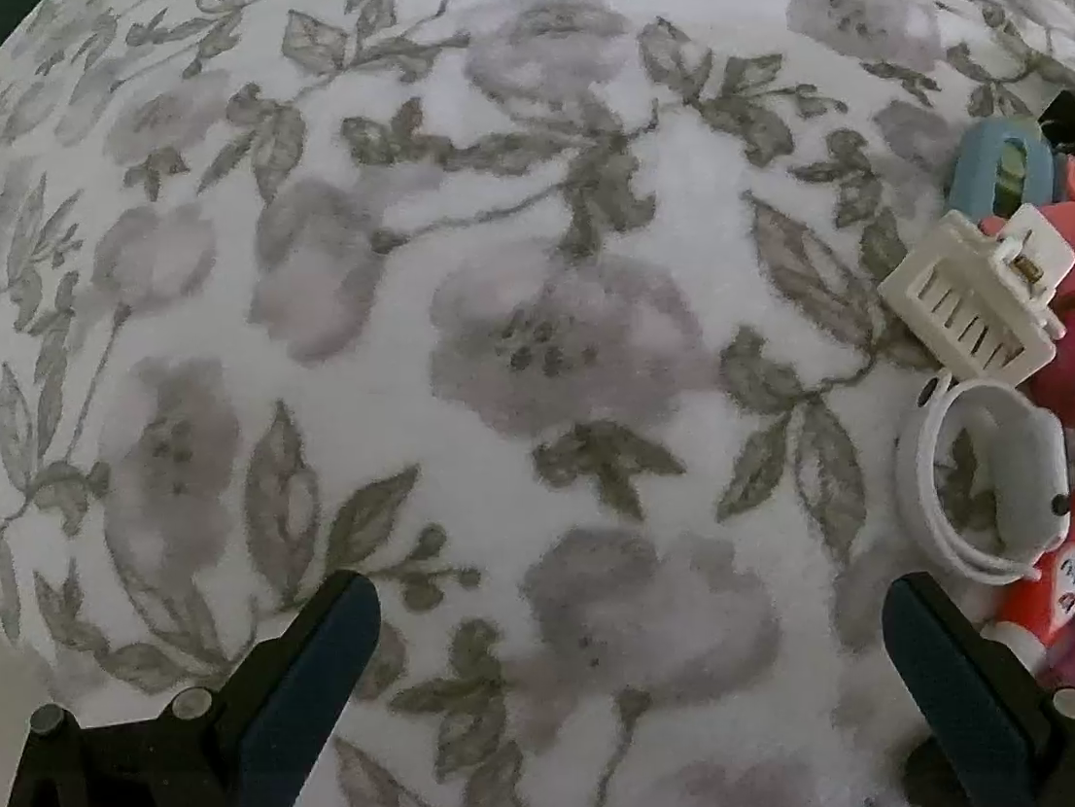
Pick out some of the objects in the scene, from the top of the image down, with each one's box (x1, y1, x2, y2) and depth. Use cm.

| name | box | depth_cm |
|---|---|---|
| white plastic hair clip | [880, 204, 1075, 385] | 14.6 |
| white headphones | [895, 371, 1070, 585] | 14.6 |

